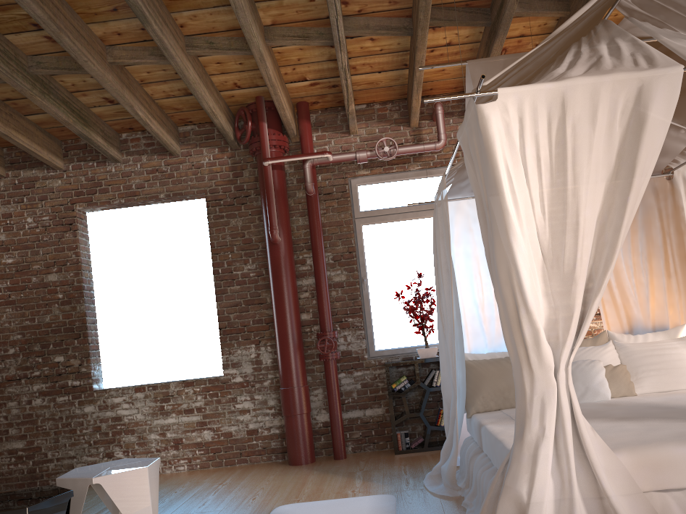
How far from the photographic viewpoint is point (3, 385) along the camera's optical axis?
6338mm

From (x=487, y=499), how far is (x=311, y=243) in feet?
12.0

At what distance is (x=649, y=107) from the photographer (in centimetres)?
266

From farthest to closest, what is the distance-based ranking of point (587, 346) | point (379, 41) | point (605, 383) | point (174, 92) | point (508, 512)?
1. point (174, 92)
2. point (379, 41)
3. point (587, 346)
4. point (605, 383)
5. point (508, 512)

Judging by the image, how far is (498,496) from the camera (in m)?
2.75

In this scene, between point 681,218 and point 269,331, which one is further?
point 269,331

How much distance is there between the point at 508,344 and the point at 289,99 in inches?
154

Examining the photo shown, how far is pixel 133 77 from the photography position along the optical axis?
214 inches

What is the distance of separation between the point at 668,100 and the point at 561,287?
90 centimetres

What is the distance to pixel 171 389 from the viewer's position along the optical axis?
622cm

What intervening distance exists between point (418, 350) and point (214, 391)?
2.03m

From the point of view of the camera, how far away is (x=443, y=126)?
234 inches

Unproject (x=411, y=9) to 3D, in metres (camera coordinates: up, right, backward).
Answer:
(1.80, 0.50, -4.84)

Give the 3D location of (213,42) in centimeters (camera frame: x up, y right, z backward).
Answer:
(158, -96, -495)

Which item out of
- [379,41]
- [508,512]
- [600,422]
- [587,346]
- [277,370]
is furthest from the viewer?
[277,370]

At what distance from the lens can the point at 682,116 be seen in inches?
161

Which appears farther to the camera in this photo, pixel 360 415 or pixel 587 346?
pixel 360 415

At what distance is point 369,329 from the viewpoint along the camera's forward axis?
20.4 ft

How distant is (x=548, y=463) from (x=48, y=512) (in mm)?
2425

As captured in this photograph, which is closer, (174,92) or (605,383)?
(605,383)

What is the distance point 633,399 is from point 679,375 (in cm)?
51

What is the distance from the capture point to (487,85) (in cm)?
281

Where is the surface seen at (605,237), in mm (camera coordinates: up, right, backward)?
(85, 1123, -2705)
